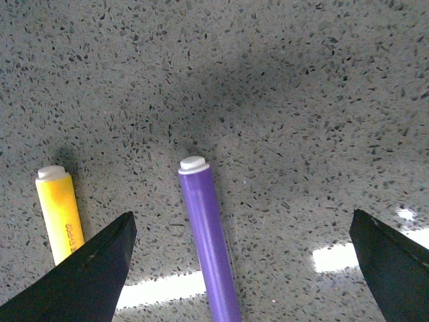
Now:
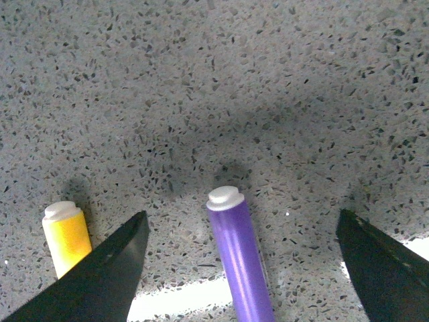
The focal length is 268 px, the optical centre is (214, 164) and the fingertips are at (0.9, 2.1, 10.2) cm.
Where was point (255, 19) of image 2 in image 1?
[224, 20]
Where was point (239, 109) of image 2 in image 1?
[208, 93]
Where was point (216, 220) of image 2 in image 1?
[186, 185]
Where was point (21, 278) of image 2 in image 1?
[9, 236]
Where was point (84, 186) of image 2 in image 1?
[73, 153]
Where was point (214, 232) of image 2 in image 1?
[184, 196]
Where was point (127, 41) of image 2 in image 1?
[117, 30]
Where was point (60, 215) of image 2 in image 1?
[51, 177]
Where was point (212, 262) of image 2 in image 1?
[182, 222]
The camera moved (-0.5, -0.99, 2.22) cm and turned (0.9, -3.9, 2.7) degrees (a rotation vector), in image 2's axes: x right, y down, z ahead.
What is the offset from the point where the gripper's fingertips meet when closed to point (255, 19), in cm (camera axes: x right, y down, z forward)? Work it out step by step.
In image 1: (224, 20)
Lens distortion: small
With the camera's turn undone = (224, 20) rotated by (-0.9, 3.9, -2.7) degrees = (235, 24)
Disparity in x = 235 - 255 = -20 px
Pixels from centre = 235 - 214 = 21 px
Depth = (focal length * move right - pixels from centre * move ahead) / disparity = (268 * (-0.5) - 21 * 2.22) / (-20) = (-134 - 46.62) / (-20) = -180.62 / (-20) = 9.0 cm
Right of the camera = (x - centre x) * depth / focal length = (255 - 214) * 9.0 / 268 = 1.4 cm
Down from the camera = (y - centre y) * depth / focal length = (19 - 164) * 9.0 / 268 = -4.9 cm
From the fingertips = (right, down, depth) - fingertips = (1.4, -4.9, 9.0) - (0.9, 2.1, 10.2) = (0.5, -7.0, -1.2) cm
Between the fingers? no
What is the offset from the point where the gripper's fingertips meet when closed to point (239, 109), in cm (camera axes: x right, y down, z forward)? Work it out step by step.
In image 1: (208, 93)
Lens distortion: small
With the camera's turn undone = (208, 93) rotated by (-0.9, 3.9, -2.7) degrees = (223, 97)
Disparity in x = 223 - 239 = -16 px
Pixels from centre = 223 - 214 = 9 px
Depth = (focal length * move right - pixels from centre * move ahead) / disparity = (268 * (-0.5) - 9 * 2.22) / (-16) = (-134 - 19.98) / (-16) = -153.98 / (-16) = 9.6 cm
Right of the camera = (x - centre x) * depth / focal length = (239 - 214) * 9.6 / 268 = 0.9 cm
Down from the camera = (y - centre y) * depth / focal length = (109 - 164) * 9.6 / 268 = -2.0 cm
From the fingertips = (right, down, depth) - fingertips = (0.9, -2.0, 9.6) - (0.9, 2.1, 10.2) = (0.0, -4.1, -0.6) cm
Between the fingers? no
